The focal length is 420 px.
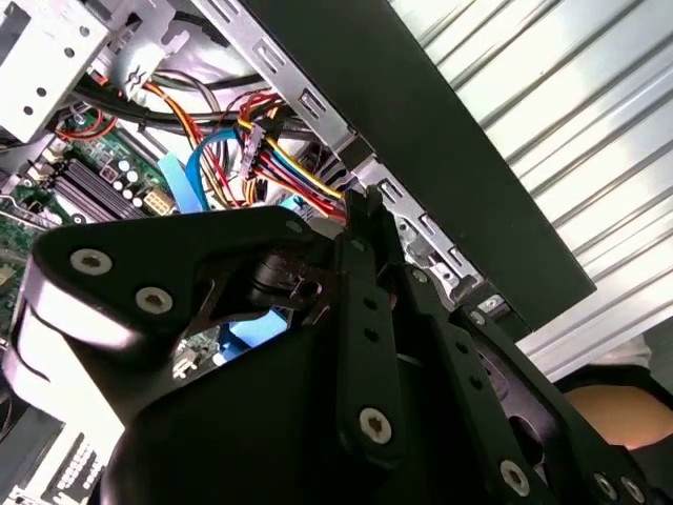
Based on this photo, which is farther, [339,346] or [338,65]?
[338,65]

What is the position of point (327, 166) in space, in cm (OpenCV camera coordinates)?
(-0.5, -5.8, 28.9)

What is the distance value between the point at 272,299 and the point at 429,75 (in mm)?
99

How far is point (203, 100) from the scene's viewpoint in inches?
12.10

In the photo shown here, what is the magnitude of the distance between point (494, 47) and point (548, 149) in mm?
97

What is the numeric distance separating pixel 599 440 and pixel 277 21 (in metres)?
0.152

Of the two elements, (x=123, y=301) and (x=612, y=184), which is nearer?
(x=123, y=301)

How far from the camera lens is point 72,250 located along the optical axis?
70 mm

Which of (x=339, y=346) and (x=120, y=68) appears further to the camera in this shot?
(x=120, y=68)

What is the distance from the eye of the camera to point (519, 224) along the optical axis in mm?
179

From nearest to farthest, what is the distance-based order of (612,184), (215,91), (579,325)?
1. (215,91)
2. (612,184)
3. (579,325)

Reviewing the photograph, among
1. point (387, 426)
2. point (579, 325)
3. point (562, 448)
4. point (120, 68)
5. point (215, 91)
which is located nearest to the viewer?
point (387, 426)

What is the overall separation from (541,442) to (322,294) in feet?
0.202

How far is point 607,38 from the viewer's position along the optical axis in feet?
0.992

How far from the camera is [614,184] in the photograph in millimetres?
358

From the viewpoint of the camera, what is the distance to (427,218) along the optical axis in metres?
0.181

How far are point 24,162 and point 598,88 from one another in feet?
1.496

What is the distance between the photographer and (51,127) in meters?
0.267

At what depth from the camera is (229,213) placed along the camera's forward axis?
0.339ft

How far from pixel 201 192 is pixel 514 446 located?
0.125 meters

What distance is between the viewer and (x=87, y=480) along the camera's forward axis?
1.272 feet

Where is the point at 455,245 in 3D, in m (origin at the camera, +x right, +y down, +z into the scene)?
(0.054, -0.002, 0.187)

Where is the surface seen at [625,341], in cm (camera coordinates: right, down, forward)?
(30.6, 9.6, 43.4)
